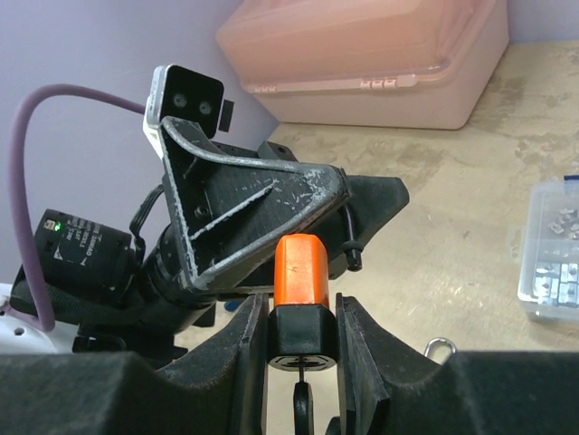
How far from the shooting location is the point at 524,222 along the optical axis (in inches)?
16.10

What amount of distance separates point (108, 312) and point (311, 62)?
0.45 metres

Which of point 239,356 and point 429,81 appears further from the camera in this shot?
point 429,81

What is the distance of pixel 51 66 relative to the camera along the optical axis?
1.938 ft

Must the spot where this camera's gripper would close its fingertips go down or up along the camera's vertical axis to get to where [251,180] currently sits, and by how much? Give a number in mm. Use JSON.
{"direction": "up", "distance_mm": 45}

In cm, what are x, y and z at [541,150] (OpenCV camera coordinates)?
(29.7, -7.9, 44.6)

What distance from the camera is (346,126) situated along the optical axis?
0.69 metres

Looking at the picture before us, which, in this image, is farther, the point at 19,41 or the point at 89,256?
the point at 19,41

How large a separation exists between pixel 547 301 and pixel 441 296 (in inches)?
4.40

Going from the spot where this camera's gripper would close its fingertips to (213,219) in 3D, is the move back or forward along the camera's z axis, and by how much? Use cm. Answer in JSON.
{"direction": "forward", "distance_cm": 5.2}

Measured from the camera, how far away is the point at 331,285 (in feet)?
1.66

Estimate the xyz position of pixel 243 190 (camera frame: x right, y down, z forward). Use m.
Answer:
(-0.021, -0.012, 0.186)

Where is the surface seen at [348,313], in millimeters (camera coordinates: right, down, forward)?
(17, 27, 111)

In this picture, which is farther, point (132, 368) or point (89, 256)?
point (89, 256)

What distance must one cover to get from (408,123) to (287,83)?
209 millimetres

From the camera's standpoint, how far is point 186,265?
0.18 metres

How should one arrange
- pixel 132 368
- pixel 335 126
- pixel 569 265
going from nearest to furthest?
pixel 132 368, pixel 569 265, pixel 335 126

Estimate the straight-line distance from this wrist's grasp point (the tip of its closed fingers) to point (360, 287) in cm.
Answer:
34.6

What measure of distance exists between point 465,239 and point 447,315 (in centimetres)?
9.3

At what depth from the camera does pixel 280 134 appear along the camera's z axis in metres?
0.79

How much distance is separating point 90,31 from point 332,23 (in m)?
0.37

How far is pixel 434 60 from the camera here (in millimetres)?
449

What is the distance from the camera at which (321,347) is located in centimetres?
11.5

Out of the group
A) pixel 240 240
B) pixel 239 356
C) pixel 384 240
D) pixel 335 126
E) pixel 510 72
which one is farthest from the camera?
pixel 335 126

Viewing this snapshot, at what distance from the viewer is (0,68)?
55.8 centimetres

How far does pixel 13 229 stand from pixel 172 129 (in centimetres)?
54.6

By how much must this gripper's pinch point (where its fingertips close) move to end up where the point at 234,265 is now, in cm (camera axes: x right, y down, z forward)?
(-2.9, -0.7, 2.3)
